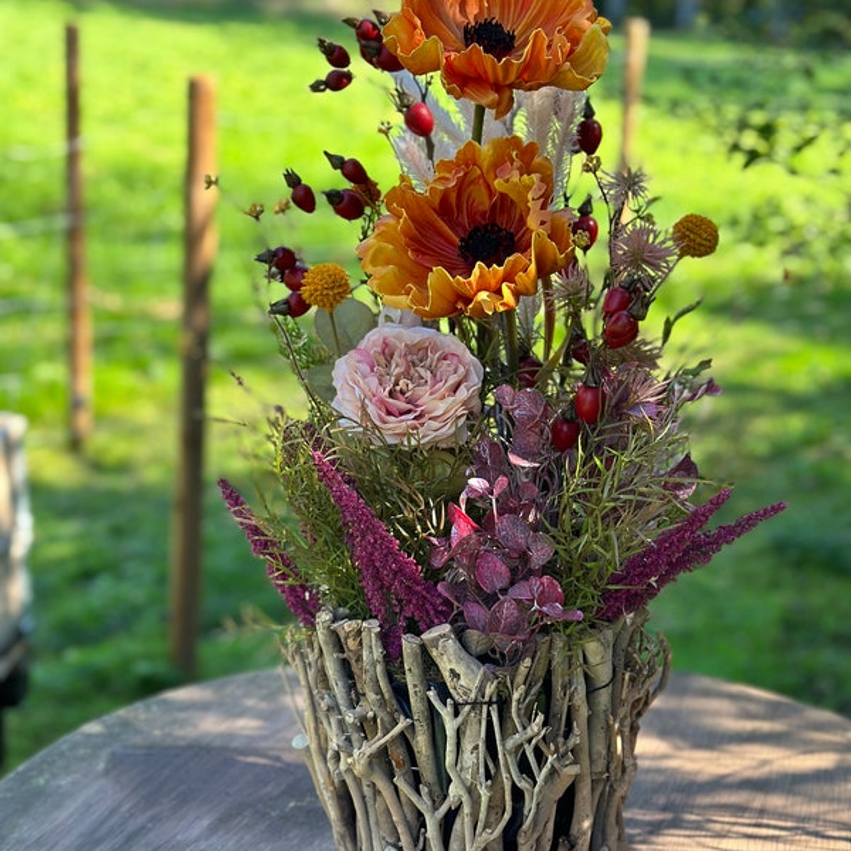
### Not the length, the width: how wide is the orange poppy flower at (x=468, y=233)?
109 mm

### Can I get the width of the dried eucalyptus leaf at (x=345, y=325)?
33 mm

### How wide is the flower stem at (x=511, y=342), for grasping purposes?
6 mm

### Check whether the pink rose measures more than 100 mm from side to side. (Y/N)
N

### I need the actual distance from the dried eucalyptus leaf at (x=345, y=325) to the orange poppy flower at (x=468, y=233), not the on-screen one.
105 mm

